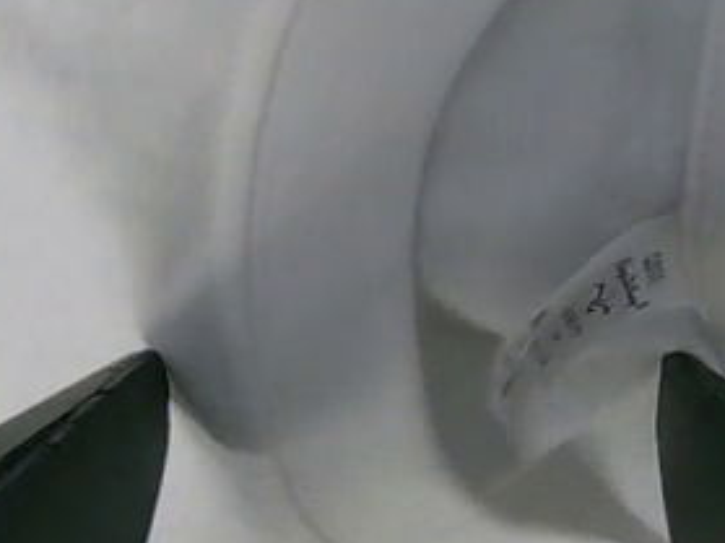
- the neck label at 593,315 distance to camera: 5.5 in
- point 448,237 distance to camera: 5.5 in
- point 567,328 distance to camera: 5.6 in
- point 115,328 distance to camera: 6.3 in
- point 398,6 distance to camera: 4.8 in
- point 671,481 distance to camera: 5.4 in
